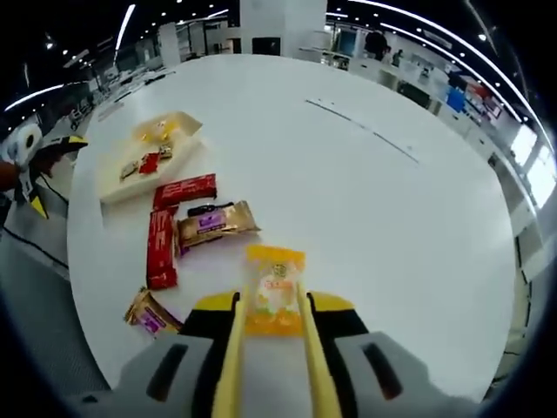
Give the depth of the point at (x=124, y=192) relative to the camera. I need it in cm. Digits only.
17.7
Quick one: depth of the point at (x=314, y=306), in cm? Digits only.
8.2
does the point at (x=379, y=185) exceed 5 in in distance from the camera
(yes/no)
yes
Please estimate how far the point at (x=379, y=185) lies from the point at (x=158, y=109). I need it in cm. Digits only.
56.5
